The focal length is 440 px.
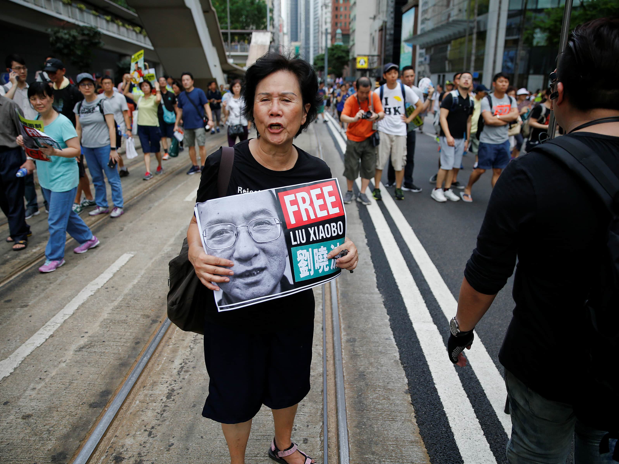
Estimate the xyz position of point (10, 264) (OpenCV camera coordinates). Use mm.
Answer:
(-3246, 357, 4820)

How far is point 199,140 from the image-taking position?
945cm

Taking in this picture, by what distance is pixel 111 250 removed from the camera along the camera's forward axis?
17.3 feet

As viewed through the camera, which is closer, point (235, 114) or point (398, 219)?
point (398, 219)

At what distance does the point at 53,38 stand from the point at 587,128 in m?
21.2

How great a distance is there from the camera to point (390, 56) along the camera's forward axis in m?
78.7

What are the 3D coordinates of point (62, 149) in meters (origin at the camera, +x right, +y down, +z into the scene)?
(-2.49, -0.83, 4.47)

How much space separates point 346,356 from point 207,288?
5.40ft

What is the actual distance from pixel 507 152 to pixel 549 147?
6064 mm

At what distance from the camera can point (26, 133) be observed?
4.58 meters

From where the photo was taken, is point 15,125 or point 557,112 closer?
point 557,112

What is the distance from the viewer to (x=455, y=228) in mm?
6057

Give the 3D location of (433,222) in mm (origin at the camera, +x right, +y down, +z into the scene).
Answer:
(1796, -136, 6323)

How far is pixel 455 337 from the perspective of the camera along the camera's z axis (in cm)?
172

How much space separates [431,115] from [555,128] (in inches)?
1039

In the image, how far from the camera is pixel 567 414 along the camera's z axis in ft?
4.78

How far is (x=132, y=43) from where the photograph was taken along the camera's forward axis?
32312mm

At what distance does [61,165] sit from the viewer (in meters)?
4.58

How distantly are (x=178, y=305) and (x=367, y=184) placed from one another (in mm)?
5589

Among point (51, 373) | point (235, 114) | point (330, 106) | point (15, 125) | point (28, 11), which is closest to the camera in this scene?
point (51, 373)

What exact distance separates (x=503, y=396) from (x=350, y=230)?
3.44 m

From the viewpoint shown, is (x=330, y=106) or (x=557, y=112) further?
(x=330, y=106)

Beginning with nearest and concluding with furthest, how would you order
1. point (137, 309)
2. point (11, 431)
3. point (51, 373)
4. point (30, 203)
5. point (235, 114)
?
point (11, 431), point (51, 373), point (137, 309), point (30, 203), point (235, 114)
